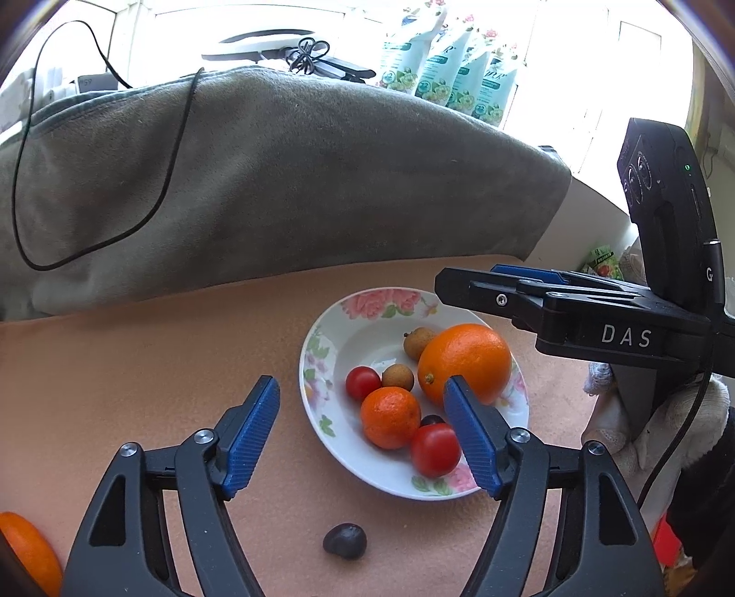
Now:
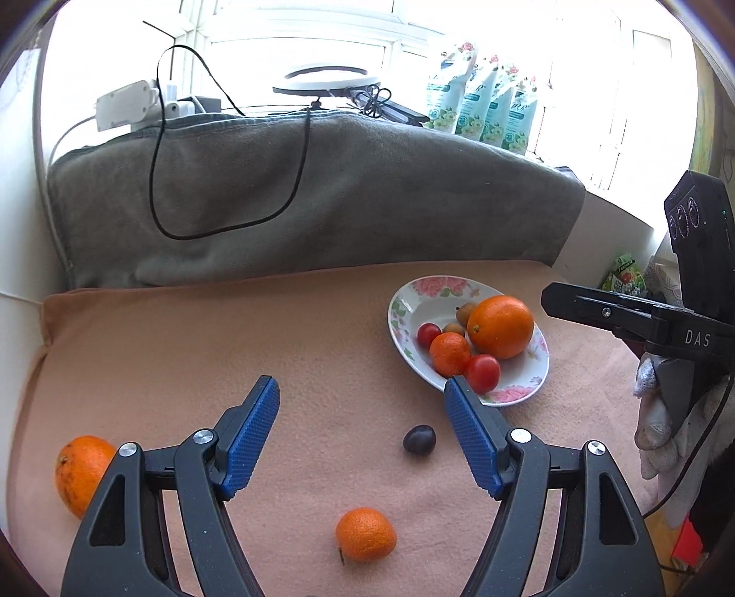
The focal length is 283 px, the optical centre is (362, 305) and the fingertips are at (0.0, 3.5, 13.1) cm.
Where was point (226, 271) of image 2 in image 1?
[107, 296]
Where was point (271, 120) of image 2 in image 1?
[147, 90]
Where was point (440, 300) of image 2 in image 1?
[382, 322]
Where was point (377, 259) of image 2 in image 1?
[297, 265]
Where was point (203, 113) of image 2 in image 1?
[67, 97]
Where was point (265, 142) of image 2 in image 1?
[133, 121]
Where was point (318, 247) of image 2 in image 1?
[211, 258]
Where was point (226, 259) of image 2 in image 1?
[105, 282]
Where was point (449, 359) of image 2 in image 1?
[388, 433]
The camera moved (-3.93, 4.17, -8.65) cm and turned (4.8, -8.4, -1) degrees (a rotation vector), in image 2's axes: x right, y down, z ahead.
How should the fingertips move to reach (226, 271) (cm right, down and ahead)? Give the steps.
Match in image 1: (107, 296)
Lens distortion: too large to triangulate
Depth ≈ 28.7 cm
Right of the camera ≈ -15.2 cm
Down from the camera ≈ -3.8 cm
Offset = (right, down, depth) − fingertips = (-15.2, -3.8, 28.7) − (0.0, 3.5, 13.1) = (-15.2, -7.3, 15.6) cm
Between the fingers? no
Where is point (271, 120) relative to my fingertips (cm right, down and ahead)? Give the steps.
Match in image 1: (147, 90)
Lens distortion: too large to triangulate
Depth ≈ 22.8 cm
Right of the camera ≈ -9.1 cm
Down from the camera ≈ -18.5 cm
Offset = (right, down, depth) − fingertips = (-9.1, -18.5, 22.8) − (0.0, 3.5, 13.1) = (-9.1, -22.0, 9.7) cm
Between the fingers? no
